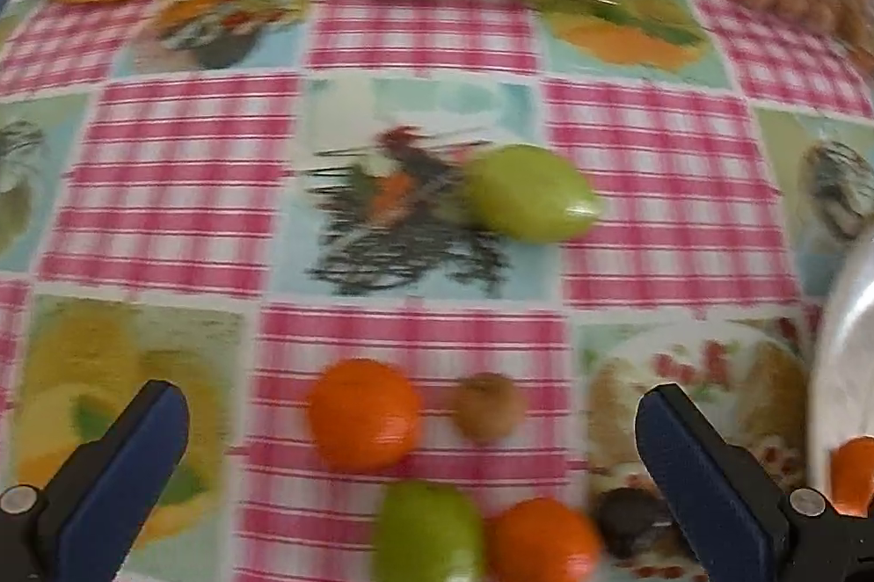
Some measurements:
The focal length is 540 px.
1. Moving a pointer leftward across the image, is the dark plum reached after the small brown fruit located at (489, 405)?
A: yes
B: no
B: no
2. Which side edge, right or left, would the dark plum leave the frame through if it took the longest horizontal path out?
A: right
B: left
B: left
3. If pixel rows were numbered from the bottom of the photo upward, which of the small brown fruit located at (489, 405) or the dark plum would sit on a higher-numbered row?
A: the dark plum
B: the small brown fruit
B: the small brown fruit
